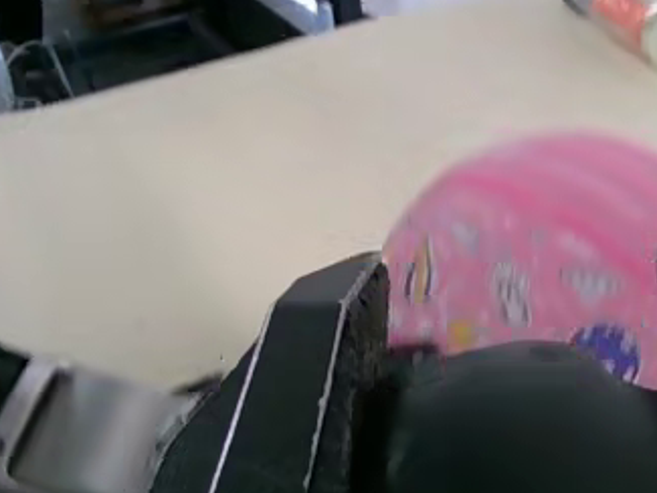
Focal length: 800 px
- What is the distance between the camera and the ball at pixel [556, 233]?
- 29.4 centimetres
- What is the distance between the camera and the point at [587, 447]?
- 6.8 centimetres
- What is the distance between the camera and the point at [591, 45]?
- 76.7 centimetres
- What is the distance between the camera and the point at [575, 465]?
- 6.7 centimetres
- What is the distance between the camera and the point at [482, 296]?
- 28.4 centimetres
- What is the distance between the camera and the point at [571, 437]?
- 6.9 centimetres
